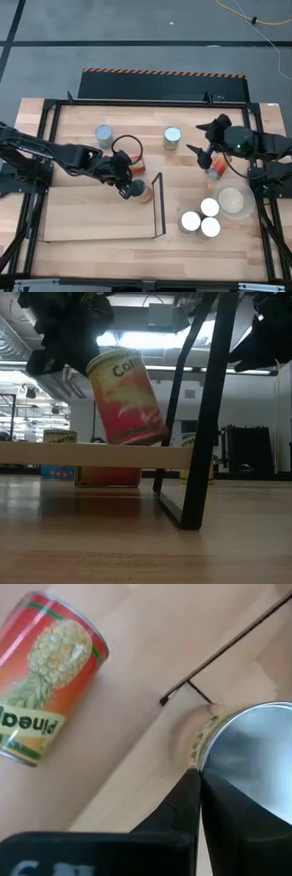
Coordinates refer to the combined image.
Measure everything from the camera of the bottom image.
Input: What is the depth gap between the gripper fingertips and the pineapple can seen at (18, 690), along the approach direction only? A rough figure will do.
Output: roughly 5 cm
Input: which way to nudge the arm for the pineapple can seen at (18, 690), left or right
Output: left
